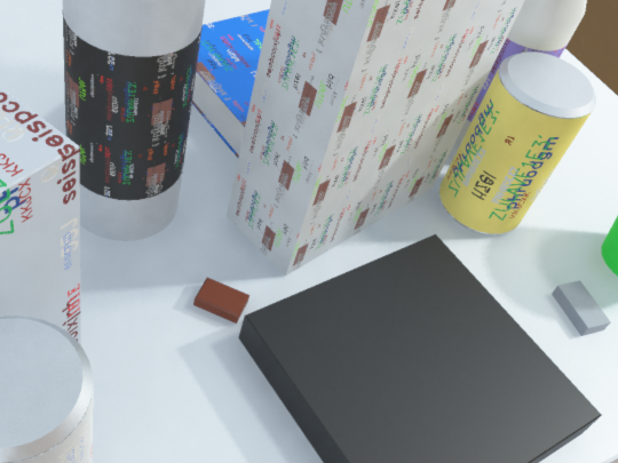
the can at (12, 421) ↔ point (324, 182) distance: 23.6 cm
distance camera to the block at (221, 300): 48.1 cm
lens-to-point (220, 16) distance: 70.0 cm
